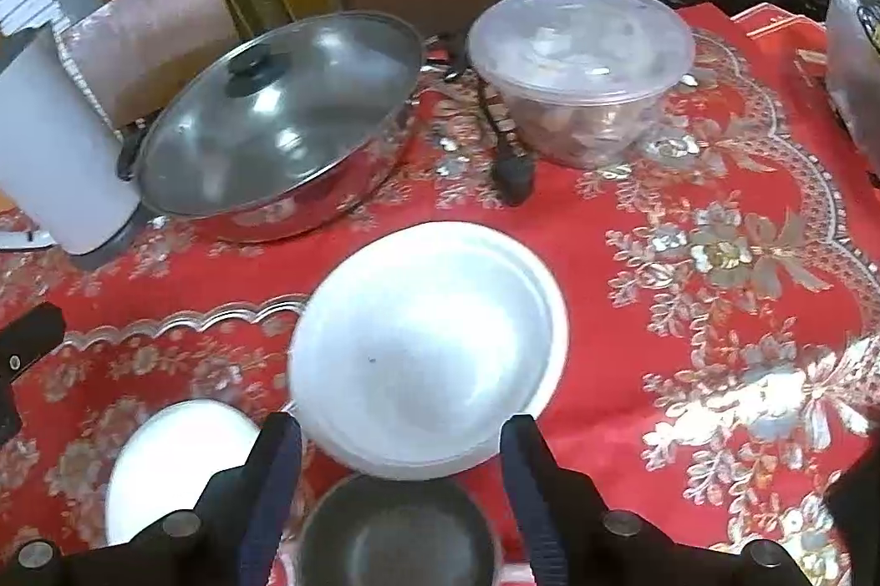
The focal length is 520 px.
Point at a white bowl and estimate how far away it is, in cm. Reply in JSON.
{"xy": [435, 334], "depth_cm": 32.3}
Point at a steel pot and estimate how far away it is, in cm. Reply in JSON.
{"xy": [301, 118], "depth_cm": 48.1}
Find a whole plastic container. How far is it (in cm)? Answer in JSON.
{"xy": [580, 63], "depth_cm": 31.1}
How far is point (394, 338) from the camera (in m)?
0.324
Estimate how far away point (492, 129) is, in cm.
42.3
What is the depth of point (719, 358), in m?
0.266
